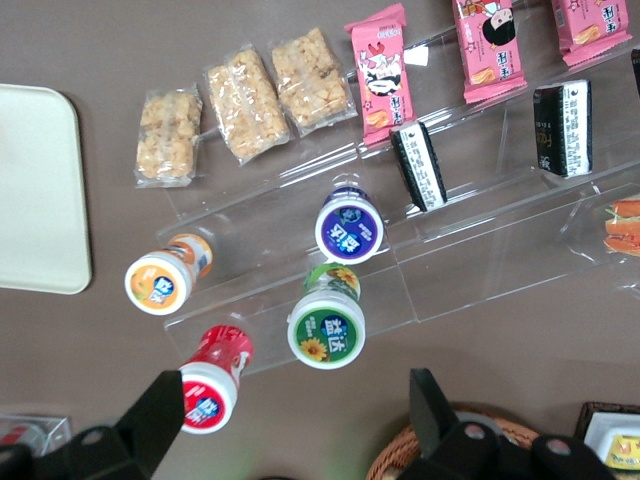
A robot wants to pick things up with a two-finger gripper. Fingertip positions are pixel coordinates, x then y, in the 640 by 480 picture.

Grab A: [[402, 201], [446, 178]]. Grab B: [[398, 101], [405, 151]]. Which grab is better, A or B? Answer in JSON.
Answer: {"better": "A", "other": "finger_hits_object"}

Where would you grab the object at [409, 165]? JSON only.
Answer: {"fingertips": [[388, 176], [443, 155]]}

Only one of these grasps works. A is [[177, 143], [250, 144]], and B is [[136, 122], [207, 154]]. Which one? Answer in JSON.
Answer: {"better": "B", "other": "finger_hits_object"}

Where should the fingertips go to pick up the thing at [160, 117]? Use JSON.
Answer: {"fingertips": [[137, 137], [209, 141]]}

